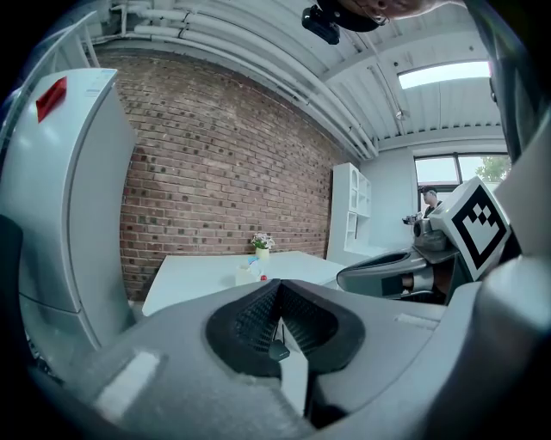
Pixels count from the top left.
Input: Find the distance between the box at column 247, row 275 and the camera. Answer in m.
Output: 0.50 metres
